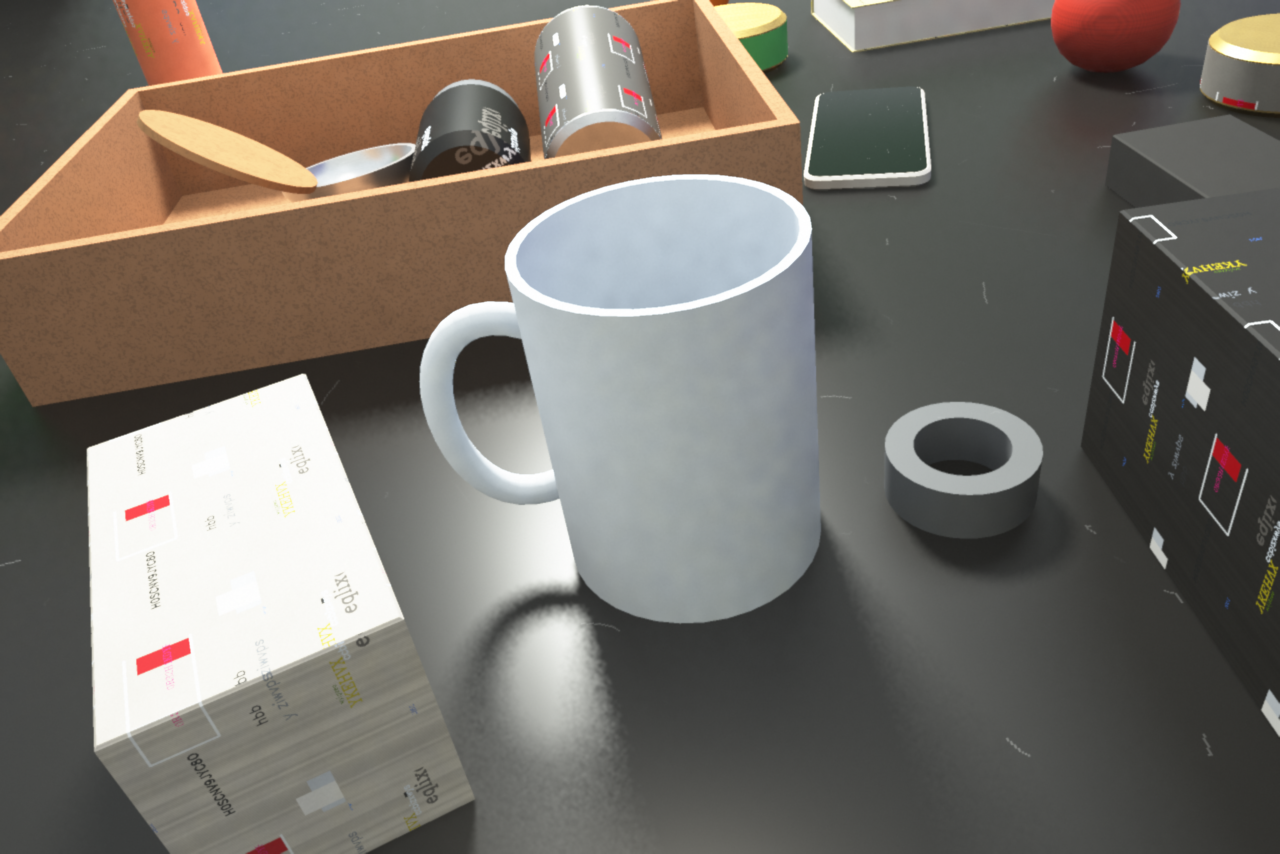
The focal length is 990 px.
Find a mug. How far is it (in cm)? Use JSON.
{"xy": [661, 390], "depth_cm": 26.0}
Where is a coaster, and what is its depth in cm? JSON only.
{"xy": [226, 152], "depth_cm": 50.7}
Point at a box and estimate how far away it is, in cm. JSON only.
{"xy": [255, 641], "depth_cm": 22.8}
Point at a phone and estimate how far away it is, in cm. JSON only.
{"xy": [868, 140], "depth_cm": 58.6}
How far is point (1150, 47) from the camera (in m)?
0.614
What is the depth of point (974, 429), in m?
0.348
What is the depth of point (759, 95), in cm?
47.9
